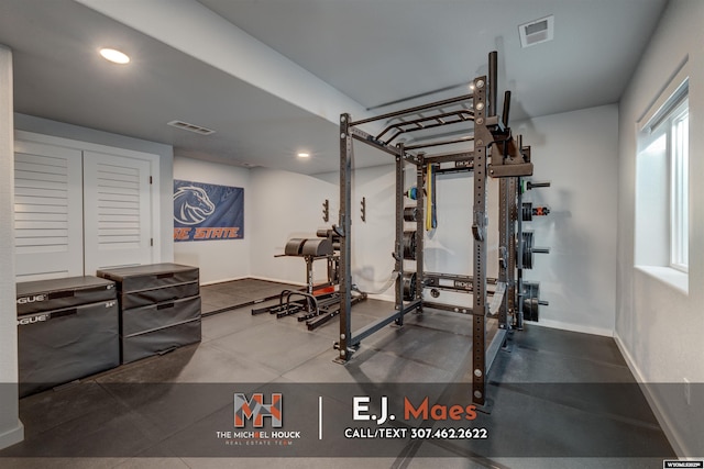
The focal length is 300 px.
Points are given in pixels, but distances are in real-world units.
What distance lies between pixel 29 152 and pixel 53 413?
2542 millimetres

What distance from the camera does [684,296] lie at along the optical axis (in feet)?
5.52

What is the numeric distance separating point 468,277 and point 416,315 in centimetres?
95

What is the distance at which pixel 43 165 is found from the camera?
3.09 meters

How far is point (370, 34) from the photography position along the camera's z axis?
2.33 meters

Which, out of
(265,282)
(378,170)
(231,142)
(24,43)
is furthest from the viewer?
(265,282)

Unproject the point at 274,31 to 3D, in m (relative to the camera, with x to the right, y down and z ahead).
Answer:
(-0.60, -1.57, 2.32)

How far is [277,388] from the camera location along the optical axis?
2.43 meters

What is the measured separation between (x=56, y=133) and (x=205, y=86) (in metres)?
2.13

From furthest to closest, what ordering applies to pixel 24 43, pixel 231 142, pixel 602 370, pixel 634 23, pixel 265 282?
pixel 265 282 → pixel 231 142 → pixel 602 370 → pixel 634 23 → pixel 24 43

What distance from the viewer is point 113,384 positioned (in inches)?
98.0

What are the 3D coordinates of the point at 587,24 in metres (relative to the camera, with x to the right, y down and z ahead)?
(1.72, -1.53, 2.18)

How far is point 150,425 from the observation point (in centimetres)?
199

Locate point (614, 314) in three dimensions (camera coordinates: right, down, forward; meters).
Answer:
(3.09, 0.94, 3.53)

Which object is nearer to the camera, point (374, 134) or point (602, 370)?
point (602, 370)

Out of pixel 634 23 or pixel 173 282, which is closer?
pixel 634 23

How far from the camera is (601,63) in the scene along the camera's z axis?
2.68 m

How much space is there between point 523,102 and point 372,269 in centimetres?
340

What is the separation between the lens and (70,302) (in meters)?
2.47

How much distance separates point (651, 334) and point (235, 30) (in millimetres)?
3861

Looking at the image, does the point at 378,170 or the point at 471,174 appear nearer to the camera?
the point at 471,174

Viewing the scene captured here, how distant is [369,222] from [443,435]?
3931 millimetres

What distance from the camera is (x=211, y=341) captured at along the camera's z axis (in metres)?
3.42
